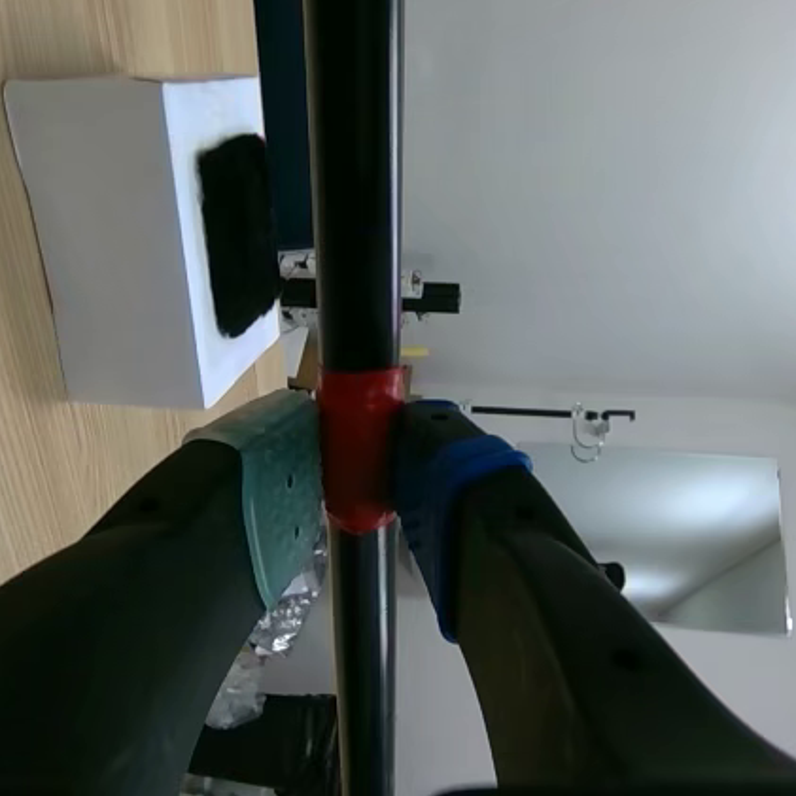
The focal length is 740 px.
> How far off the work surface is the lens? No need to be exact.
around 24 centimeters
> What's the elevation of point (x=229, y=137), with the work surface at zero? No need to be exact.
around 8 centimeters
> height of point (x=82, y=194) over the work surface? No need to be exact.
around 3 centimeters
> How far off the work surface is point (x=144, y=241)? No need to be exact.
around 6 centimeters
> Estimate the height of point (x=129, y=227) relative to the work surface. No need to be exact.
around 5 centimeters
